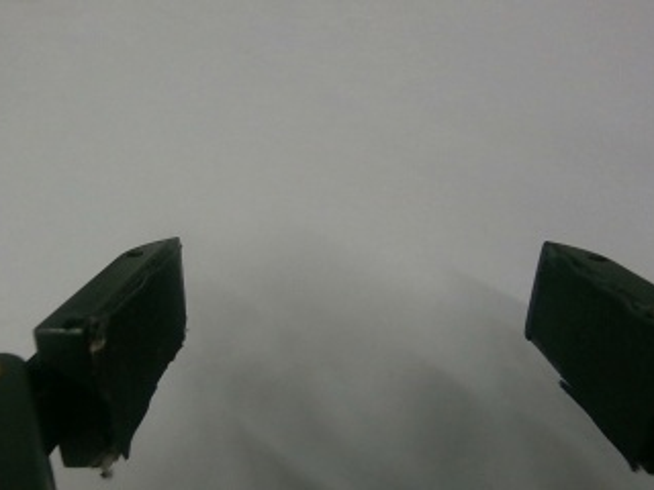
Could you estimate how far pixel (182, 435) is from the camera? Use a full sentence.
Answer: Pixel (182, 435) sits 12.1 centimetres from the camera.
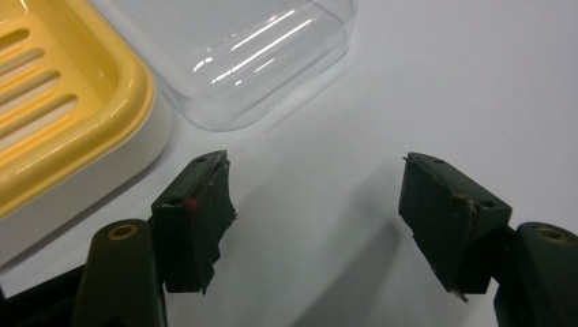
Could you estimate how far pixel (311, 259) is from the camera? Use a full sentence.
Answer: Pixel (311, 259) sits 10.5 centimetres from the camera.
